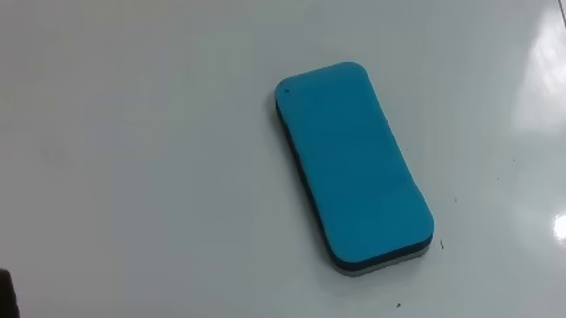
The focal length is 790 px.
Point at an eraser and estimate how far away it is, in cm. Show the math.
Location: (351, 165)
Edges: (304, 184), (398, 150)
Apparent size = √((398 − 304)² + (184 − 150)²) = 100 px
True size ≈ 5.0 cm
Depth = focal length × true size / apparent size = 790 × 5.0 / 100 = 39.5 cm
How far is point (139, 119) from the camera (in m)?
0.419
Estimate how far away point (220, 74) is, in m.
0.437
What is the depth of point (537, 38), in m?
0.457
